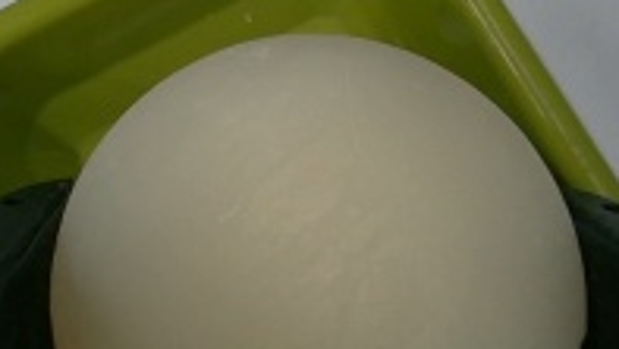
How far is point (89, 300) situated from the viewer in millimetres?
73

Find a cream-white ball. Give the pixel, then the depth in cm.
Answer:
(318, 293), 6.9 cm

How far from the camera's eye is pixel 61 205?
84mm

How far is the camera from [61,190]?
0.298 ft

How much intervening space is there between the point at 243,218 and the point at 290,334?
1.3 centimetres

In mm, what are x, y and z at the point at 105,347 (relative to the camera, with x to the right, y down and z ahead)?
(-22, 19, 72)

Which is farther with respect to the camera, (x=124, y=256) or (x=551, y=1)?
(x=551, y=1)

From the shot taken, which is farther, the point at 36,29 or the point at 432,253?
the point at 36,29

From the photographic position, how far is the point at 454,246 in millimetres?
72

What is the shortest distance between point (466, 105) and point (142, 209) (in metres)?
0.038

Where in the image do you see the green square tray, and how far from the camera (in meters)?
(42,92), 0.119 meters

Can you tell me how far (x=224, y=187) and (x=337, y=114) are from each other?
0.015 metres

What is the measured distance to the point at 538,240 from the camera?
7.8 centimetres

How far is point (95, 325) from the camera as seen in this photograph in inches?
2.83

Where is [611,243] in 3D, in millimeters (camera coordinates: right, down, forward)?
(33, 8, 80)

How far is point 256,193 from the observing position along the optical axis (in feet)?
0.235

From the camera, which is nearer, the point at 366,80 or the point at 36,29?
the point at 366,80

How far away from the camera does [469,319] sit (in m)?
0.071
